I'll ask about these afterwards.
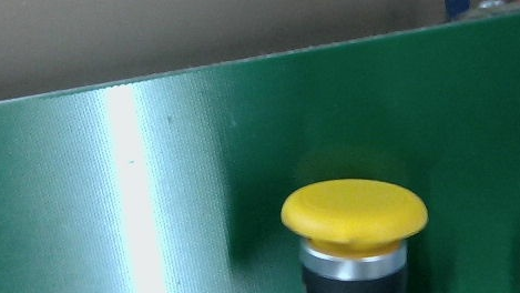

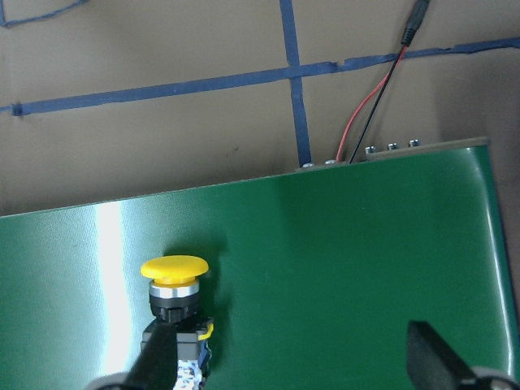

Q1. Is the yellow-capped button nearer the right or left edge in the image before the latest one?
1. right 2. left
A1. 1.

